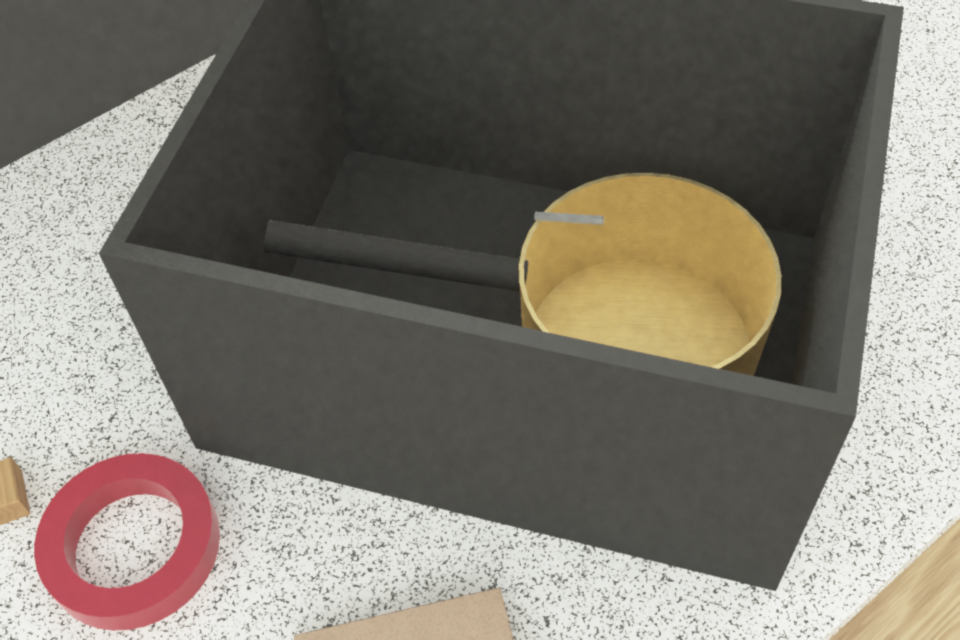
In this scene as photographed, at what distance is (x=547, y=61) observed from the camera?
816mm

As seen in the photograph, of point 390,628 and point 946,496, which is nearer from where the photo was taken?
point 390,628

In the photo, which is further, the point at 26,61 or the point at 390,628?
the point at 26,61

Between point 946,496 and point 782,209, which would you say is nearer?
point 946,496

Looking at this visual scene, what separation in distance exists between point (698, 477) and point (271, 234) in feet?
1.023

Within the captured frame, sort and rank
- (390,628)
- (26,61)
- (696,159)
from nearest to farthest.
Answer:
(390,628)
(696,159)
(26,61)

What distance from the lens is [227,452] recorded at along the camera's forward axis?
795mm

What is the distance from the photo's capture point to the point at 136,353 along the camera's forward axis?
85.2cm

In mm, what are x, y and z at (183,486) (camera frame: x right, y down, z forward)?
(-195, 109, 761)

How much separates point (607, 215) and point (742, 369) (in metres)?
0.161

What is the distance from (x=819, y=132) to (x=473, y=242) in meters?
0.267

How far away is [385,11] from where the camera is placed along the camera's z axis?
821 millimetres

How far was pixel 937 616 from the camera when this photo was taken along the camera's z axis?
1632 mm

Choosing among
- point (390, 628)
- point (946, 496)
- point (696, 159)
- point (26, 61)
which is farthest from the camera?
point (26, 61)

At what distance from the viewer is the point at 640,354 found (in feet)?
1.885

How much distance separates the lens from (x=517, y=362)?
23.44 inches

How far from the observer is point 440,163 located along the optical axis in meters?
0.938

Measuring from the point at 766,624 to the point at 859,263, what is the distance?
249mm

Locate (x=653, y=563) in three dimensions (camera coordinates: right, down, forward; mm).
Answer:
(112, 157, 744)

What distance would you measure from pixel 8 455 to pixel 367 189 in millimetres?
334

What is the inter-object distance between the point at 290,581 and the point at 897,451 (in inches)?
16.30

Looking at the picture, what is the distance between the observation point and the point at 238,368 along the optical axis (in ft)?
2.257

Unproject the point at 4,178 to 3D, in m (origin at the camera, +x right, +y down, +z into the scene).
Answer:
(-0.393, -0.117, 0.957)
